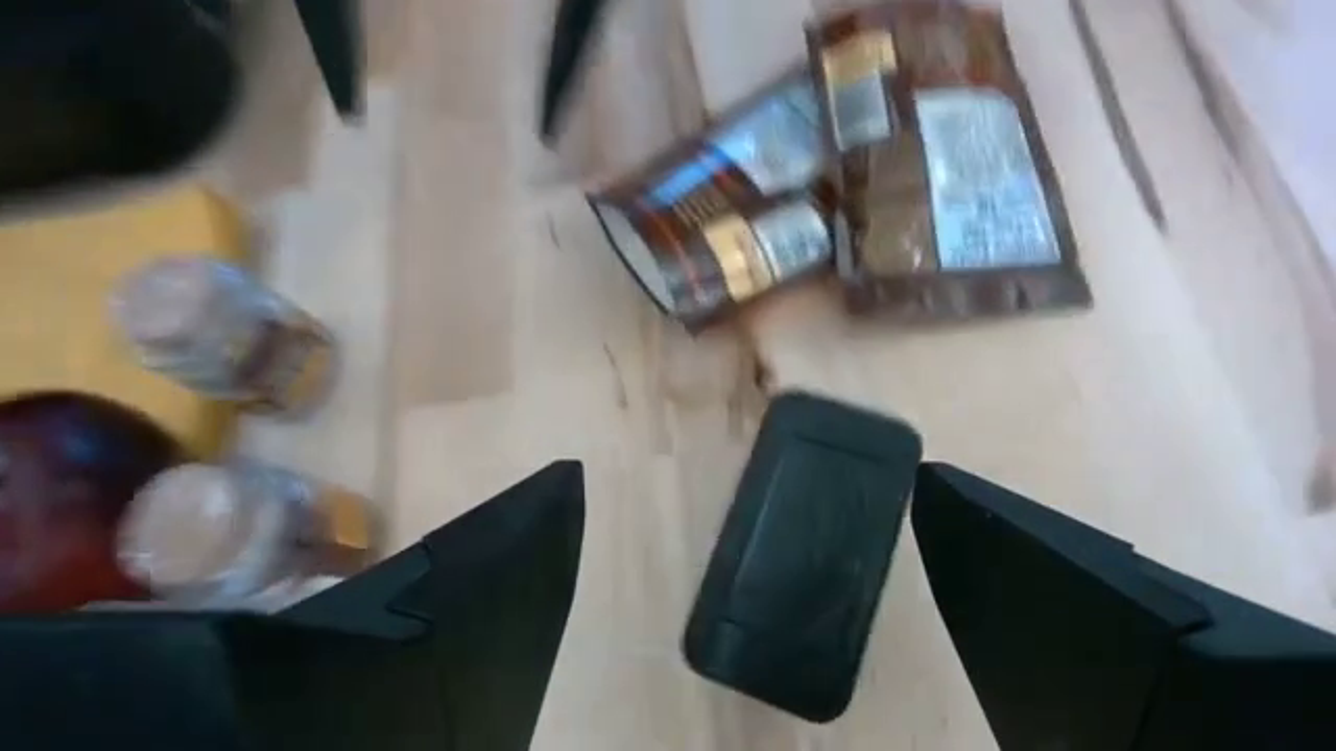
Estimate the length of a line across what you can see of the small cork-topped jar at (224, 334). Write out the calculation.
True size ≈ 4.0 cm
Endpoints: (197, 391), (251, 278)
Apparent size = √((251 − 197)² + (391 − 278)²) = 125 px
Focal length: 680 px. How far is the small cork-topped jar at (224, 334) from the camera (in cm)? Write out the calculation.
Depth = focal length × true size / apparent size = 680 × 4.0 / 125 = 21.8 cm
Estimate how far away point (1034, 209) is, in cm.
23.2
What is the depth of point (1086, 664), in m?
0.06
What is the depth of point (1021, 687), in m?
0.07
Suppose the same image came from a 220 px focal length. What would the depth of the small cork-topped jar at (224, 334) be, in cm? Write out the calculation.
Depth = focal length × true size / apparent size = 220 × 4.0 / 125 = 7.0 cm
